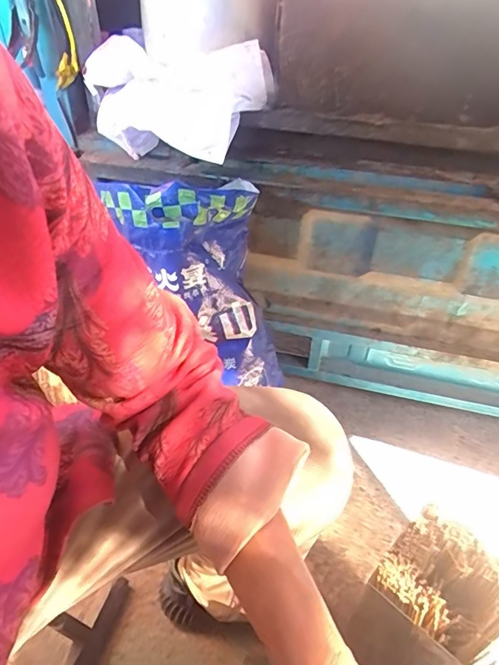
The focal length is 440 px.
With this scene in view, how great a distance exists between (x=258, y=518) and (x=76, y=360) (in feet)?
0.50

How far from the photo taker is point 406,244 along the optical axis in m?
0.73

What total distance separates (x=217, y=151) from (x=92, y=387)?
18.91 inches

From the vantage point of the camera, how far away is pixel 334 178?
680 mm

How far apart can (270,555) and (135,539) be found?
0.15 metres

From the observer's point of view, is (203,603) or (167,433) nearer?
(167,433)

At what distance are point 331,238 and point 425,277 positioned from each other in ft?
0.60

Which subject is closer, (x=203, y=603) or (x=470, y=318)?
(x=203, y=603)

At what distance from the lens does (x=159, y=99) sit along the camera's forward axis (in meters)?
0.64

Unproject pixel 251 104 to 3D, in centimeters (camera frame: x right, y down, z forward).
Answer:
(0.2, -31.1, 59.8)

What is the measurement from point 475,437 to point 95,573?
87.1cm

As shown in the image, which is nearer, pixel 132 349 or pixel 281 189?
pixel 132 349

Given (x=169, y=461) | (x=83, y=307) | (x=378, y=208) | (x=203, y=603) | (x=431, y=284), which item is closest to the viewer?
(x=83, y=307)

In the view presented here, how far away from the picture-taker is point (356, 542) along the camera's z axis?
78.9cm

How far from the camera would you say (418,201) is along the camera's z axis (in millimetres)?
657

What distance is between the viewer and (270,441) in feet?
1.05

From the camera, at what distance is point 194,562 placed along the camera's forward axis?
0.59 m

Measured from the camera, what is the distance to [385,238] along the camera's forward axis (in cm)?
73.8

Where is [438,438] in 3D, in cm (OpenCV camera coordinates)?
(43.4, 24.2, 101.0)

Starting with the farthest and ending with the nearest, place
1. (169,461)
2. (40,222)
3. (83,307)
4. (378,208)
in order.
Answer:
(378,208) > (169,461) > (83,307) > (40,222)

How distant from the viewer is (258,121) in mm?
626

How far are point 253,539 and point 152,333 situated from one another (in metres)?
0.15

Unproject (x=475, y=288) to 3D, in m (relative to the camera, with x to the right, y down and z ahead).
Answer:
(0.406, -0.079, 0.790)
